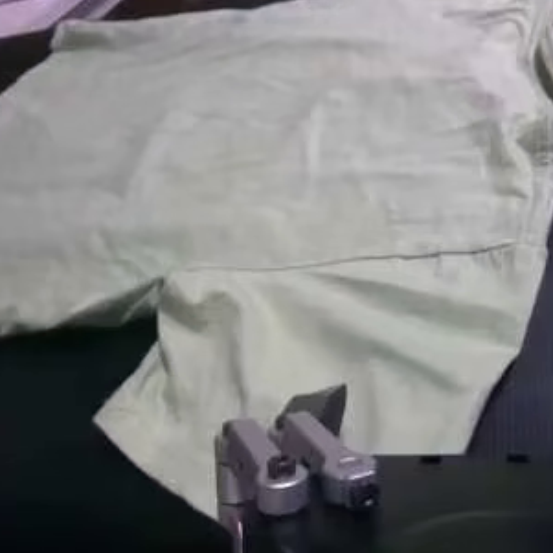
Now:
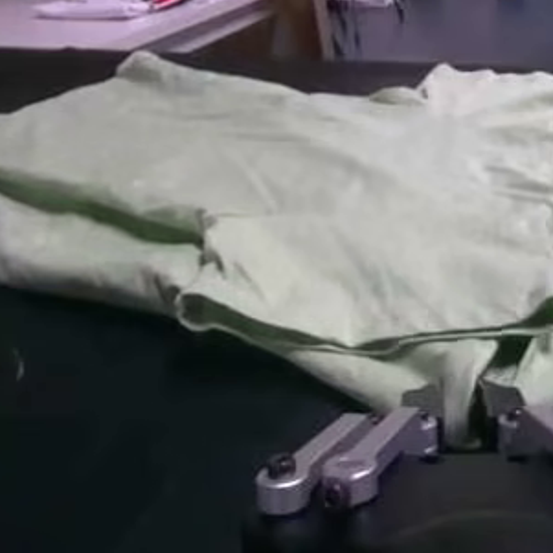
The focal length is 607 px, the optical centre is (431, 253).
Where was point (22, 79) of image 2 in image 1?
out of view
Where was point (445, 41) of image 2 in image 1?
out of view
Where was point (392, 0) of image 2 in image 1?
out of view
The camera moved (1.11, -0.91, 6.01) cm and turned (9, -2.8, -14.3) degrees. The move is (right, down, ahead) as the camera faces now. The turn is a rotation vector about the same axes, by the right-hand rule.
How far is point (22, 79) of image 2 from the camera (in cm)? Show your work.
In image 1: out of view, so can't triangulate
Depth by eye ≈ 67.1 cm
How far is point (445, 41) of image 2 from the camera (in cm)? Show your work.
In image 1: out of view, so can't triangulate
Depth by eye ≈ 372.0 cm
